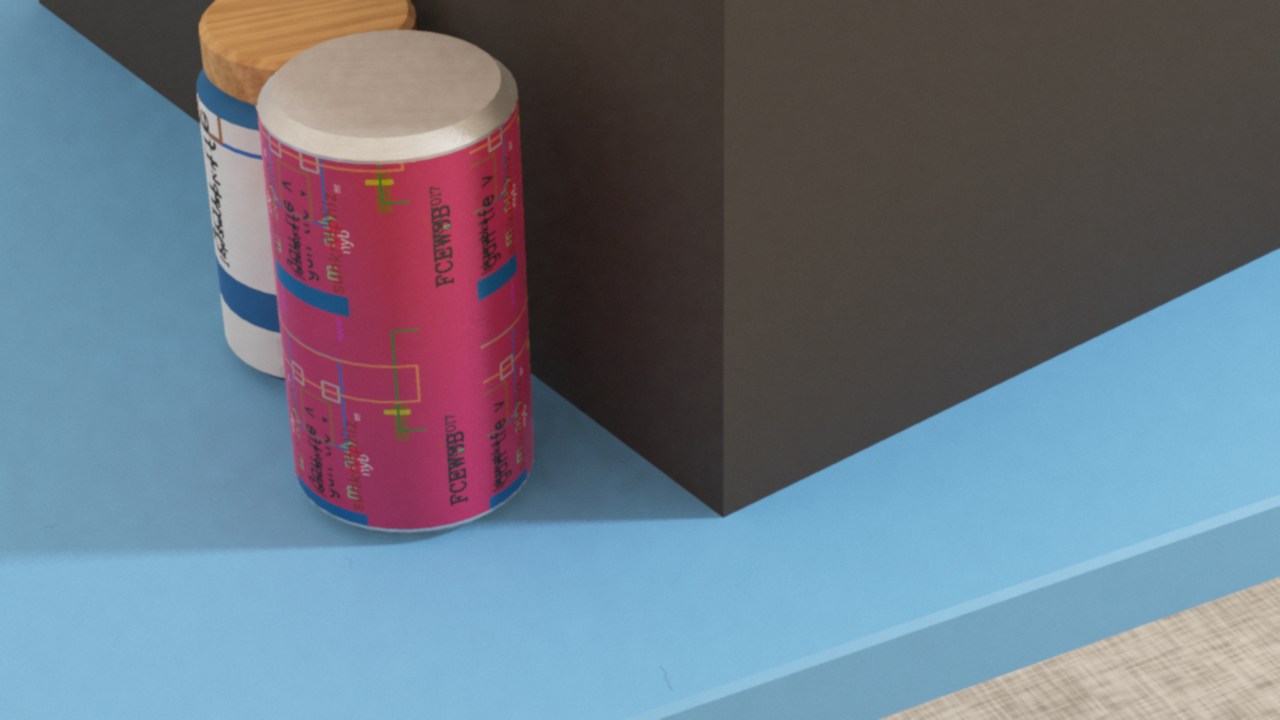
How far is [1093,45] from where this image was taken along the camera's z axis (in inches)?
29.67

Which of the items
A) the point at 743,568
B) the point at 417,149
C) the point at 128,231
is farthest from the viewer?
the point at 128,231

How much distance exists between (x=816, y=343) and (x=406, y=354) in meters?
0.11

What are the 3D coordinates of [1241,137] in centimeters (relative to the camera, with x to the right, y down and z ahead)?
(17.8, -6.6, 81.7)

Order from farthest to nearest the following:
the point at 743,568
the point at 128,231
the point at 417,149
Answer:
the point at 128,231 > the point at 743,568 > the point at 417,149

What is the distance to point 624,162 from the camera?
0.72m

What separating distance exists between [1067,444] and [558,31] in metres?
0.18

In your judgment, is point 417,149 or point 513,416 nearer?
point 417,149

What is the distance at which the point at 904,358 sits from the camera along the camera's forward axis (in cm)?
76.3

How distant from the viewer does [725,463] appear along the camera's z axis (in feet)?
2.41

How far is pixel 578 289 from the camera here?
0.77m

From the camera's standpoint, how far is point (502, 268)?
2.321 feet

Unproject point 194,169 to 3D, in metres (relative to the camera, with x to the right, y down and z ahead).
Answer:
(-0.147, -0.063, 0.907)

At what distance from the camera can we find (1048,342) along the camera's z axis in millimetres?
802

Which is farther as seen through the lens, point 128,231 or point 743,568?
point 128,231

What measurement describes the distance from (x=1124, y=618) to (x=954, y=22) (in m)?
0.17

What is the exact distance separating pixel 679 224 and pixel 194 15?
262 mm

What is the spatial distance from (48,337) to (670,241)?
0.707ft

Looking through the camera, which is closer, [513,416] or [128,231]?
[513,416]

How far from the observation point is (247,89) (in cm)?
74.6

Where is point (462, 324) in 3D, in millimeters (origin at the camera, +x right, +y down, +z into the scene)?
(-45, -9, 704)

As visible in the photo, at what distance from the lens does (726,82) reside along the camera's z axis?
0.67 m

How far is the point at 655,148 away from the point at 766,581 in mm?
117
